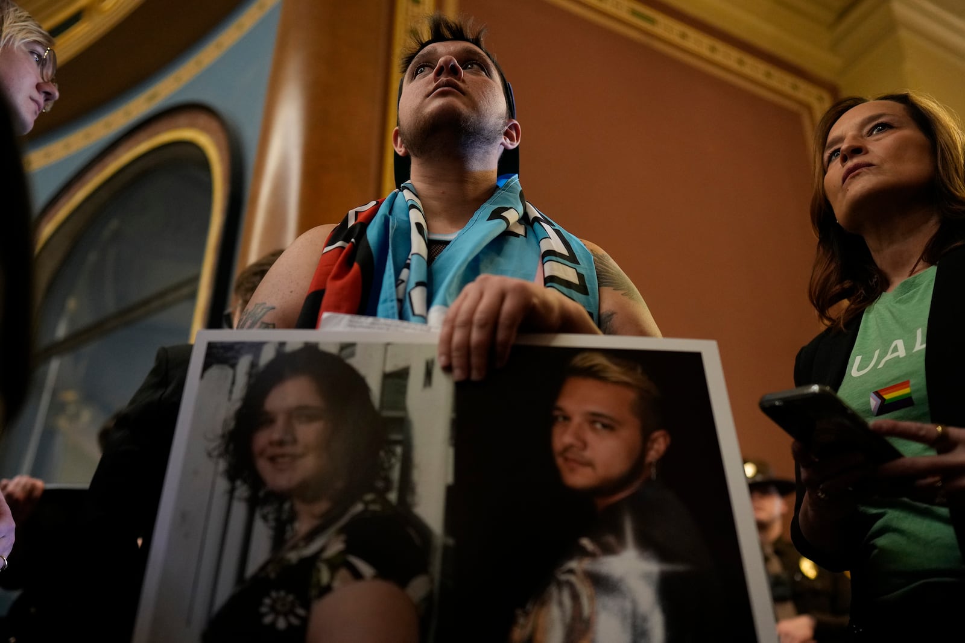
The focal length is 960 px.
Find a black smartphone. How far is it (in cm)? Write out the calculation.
Position in the image: (825, 422)
Edges: (765, 395), (900, 456)
Size in the image = sqrt((900 - 765)^2 + (456 - 395)^2) = 148 px
Actual size: about 13.6 cm
Depth = focal length * actual size / size in the image = 960 * 13.6 / 148 = 88.2 cm
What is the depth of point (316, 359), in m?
0.807
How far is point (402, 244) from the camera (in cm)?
105.3
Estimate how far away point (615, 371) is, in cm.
81.9
